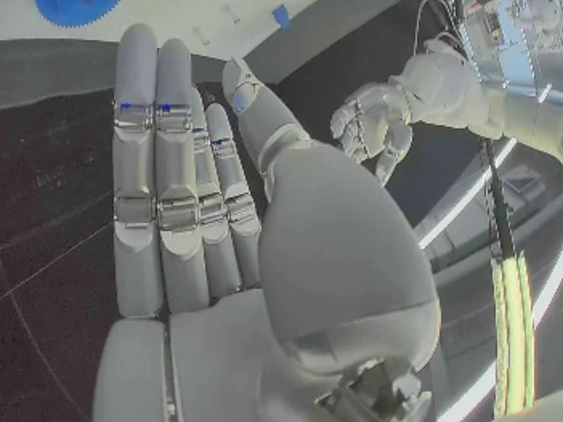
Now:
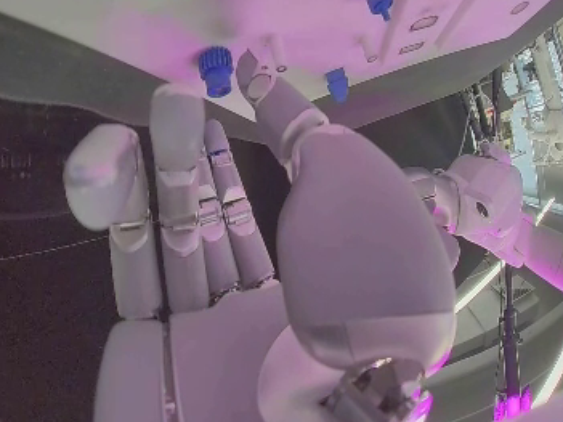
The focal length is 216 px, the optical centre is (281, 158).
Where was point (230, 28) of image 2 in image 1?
[203, 10]
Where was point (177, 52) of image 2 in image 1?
[177, 32]
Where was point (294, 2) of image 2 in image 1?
out of view
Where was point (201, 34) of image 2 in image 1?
[189, 19]
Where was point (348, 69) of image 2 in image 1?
[288, 4]
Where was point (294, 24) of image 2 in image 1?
out of view
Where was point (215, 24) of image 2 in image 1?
[195, 12]
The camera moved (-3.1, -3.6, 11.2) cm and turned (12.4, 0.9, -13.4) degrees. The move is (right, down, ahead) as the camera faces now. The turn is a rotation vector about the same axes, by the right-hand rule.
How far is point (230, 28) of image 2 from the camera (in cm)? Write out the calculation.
Same point in image 1: (203, 10)
Lens distortion: too large to triangulate
Estimated depth ≈ 11.5 cm
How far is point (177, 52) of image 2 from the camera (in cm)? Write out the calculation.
Same point in image 1: (177, 32)
Lens distortion: too large to triangulate
Estimated depth ≈ 11.8 cm
